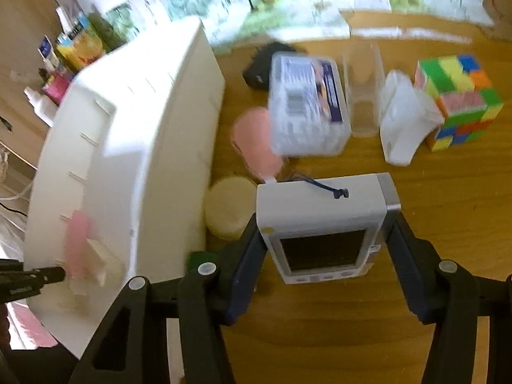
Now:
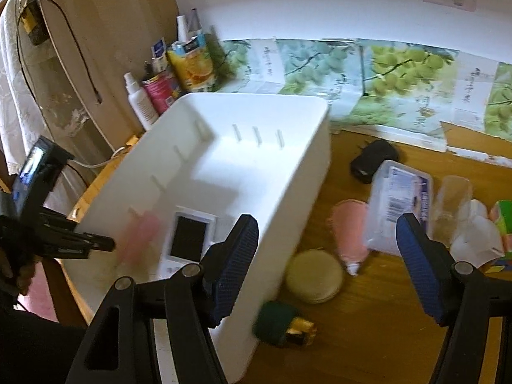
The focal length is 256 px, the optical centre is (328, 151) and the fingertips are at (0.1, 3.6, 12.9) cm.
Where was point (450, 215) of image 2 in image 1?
[368, 96]
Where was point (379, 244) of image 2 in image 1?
[290, 146]
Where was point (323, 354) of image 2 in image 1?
[275, 297]
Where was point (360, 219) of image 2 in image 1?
[263, 127]
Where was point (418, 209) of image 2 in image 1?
[325, 96]
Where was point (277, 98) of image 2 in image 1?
[153, 37]
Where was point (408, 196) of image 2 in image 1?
[309, 84]
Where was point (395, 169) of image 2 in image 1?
[287, 61]
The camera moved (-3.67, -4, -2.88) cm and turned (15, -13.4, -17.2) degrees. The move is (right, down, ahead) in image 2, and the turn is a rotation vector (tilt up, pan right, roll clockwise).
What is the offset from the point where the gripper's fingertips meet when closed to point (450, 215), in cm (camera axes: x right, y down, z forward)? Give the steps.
In image 1: (368, 96)
Lens distortion: too large to triangulate
Estimated depth ≈ 22.3 cm
Right of the camera ≈ 11.8 cm
Down from the camera ≈ 6.1 cm
Offset = (right, down, depth) - fingertips = (11.8, 6.1, 22.3) - (0.1, 3.6, 12.9) = (11.7, 2.5, 9.4) cm
Would the fingertips close on that exact spot? no
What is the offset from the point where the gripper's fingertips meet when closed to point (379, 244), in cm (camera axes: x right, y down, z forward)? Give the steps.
In image 1: (290, 146)
Lens distortion: too large to triangulate
Estimated depth ≈ 22.0 cm
Right of the camera ≈ 4.7 cm
Down from the camera ≈ 8.5 cm
Offset = (right, down, depth) - fingertips = (4.7, 8.5, 22.0) - (0.1, 3.6, 12.9) = (4.6, 4.9, 9.1) cm
Would the fingertips close on that exact spot? no
